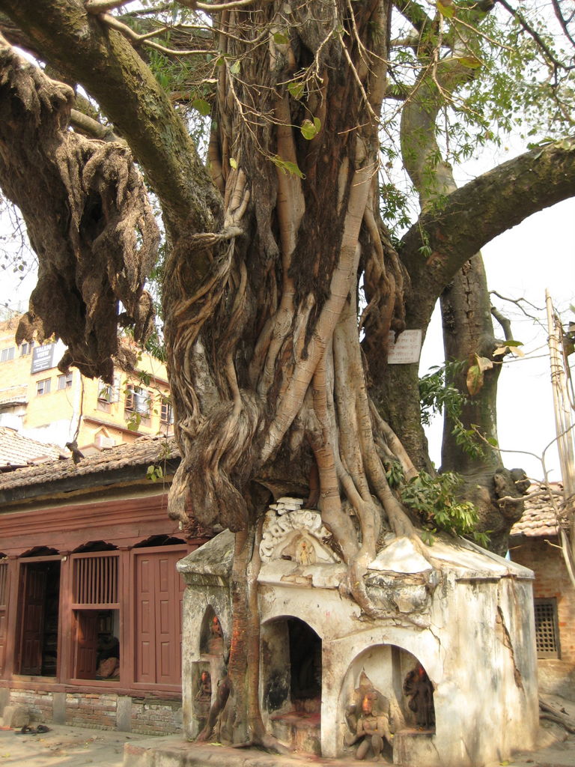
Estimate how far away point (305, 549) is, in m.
6.355
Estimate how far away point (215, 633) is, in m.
6.949
